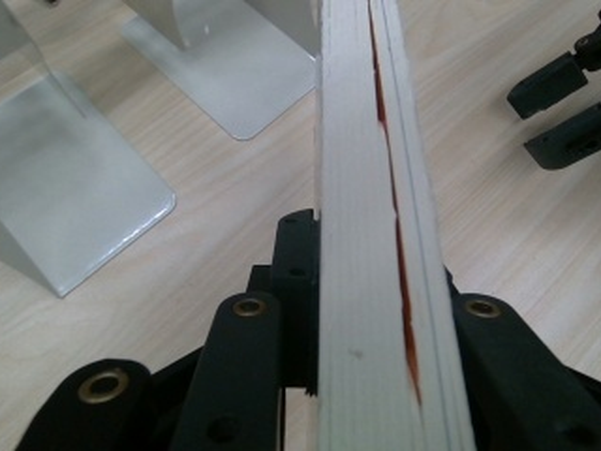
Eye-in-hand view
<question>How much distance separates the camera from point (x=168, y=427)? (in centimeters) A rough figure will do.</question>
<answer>7 centimeters.</answer>
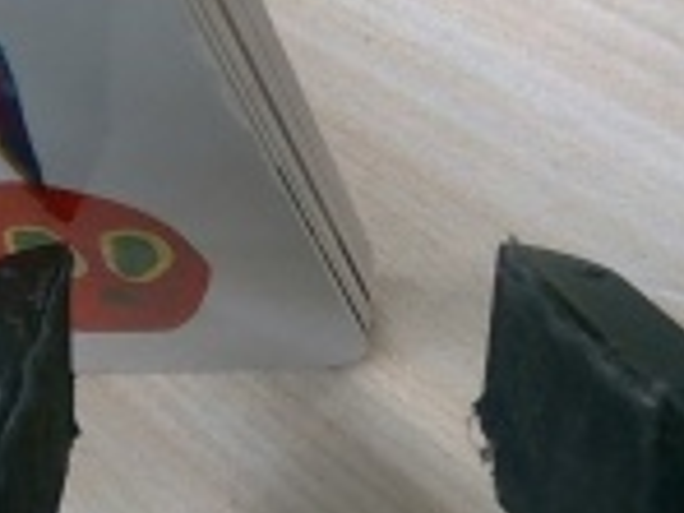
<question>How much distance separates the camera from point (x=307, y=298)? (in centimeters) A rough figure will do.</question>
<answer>10 centimeters.</answer>
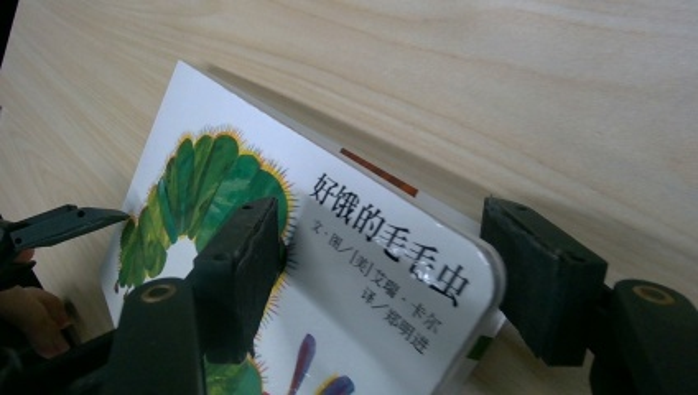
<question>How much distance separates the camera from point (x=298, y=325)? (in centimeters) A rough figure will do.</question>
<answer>11 centimeters.</answer>
